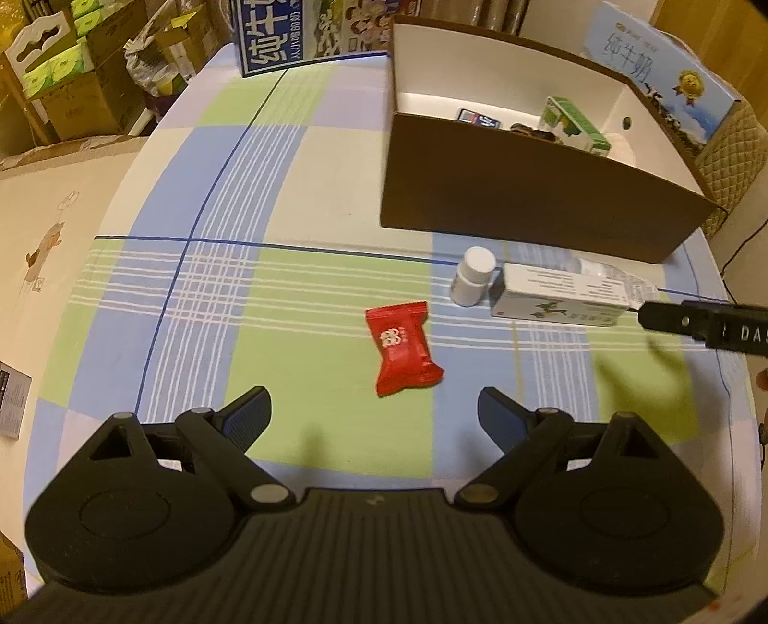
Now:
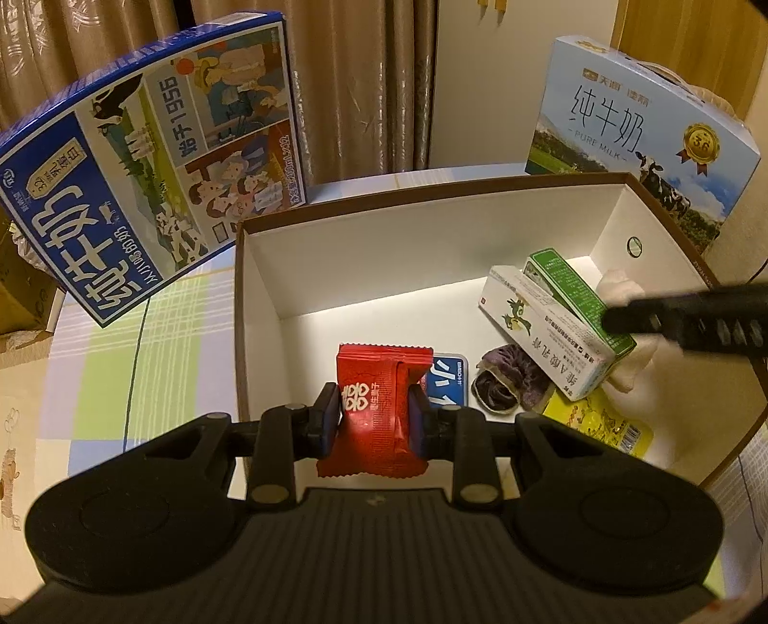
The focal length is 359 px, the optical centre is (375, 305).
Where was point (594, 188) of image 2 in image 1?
[601, 76]
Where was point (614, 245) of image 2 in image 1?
[615, 124]
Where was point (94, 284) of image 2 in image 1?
[258, 42]
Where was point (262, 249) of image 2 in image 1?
[398, 34]
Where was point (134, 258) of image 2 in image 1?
[293, 36]
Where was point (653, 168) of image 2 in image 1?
[655, 96]
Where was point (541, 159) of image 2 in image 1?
hidden
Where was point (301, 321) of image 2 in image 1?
[401, 97]
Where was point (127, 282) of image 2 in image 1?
[280, 50]
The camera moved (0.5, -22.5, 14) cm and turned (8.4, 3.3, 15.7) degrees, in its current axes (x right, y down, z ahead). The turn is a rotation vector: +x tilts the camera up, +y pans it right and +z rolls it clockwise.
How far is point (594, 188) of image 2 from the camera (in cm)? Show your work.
In image 1: (601, 76)
Lens distortion: too large to triangulate
Estimated depth ≈ 26.4 cm
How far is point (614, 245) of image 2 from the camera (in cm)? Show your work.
In image 1: (615, 124)
Lens distortion: too large to triangulate
Estimated depth ≈ 30.7 cm
